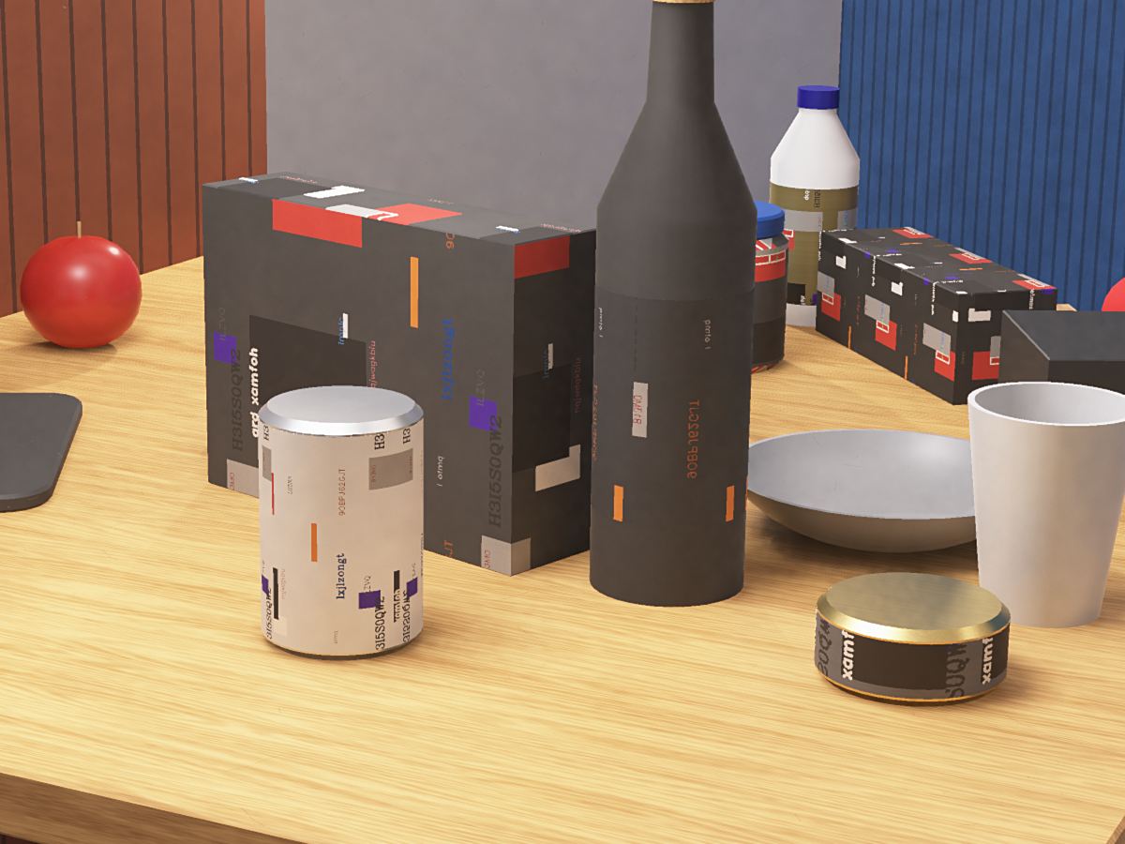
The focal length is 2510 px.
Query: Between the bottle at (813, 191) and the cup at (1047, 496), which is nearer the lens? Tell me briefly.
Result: Should be the cup.
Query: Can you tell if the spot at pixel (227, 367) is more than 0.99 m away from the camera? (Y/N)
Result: Y.
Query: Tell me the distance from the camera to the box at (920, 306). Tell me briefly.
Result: 1.61 m.
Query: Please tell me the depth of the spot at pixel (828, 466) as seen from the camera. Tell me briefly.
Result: 1.38 m from the camera.
